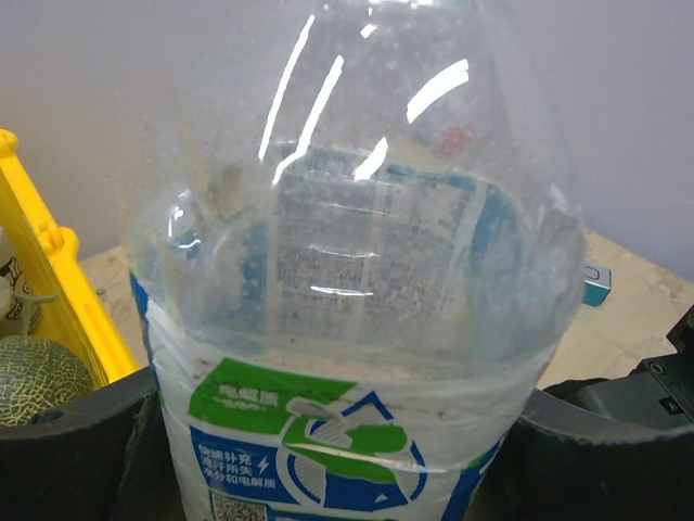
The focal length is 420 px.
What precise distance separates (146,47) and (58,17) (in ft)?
0.297

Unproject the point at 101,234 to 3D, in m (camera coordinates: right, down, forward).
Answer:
(-0.359, -0.041, 0.595)

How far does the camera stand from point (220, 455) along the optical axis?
0.063 metres

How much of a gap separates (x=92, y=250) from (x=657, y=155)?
86.4cm

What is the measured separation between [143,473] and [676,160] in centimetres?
80.0

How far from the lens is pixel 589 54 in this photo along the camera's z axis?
0.665m

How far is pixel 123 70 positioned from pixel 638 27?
70.6cm

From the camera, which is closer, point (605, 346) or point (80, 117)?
point (80, 117)

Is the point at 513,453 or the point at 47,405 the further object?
the point at 47,405

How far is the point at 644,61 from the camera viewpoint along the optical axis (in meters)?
0.617

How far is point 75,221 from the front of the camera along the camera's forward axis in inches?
22.04

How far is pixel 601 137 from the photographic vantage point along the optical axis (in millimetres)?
704

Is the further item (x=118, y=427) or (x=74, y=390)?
(x=74, y=390)

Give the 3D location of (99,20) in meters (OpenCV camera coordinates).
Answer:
(-0.280, -0.268, 0.459)

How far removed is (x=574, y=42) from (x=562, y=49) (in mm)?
20

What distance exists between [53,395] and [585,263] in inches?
26.37

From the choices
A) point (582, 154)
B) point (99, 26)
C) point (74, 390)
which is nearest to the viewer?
point (74, 390)

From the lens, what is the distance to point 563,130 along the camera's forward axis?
72.5 cm

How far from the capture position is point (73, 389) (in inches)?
13.44

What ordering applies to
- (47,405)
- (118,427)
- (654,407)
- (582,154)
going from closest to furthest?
(118,427) < (654,407) < (47,405) < (582,154)

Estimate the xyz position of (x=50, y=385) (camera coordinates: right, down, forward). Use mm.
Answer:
(-236, 95, 325)

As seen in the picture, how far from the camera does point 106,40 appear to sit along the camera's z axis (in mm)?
474

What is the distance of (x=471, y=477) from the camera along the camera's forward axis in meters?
0.069
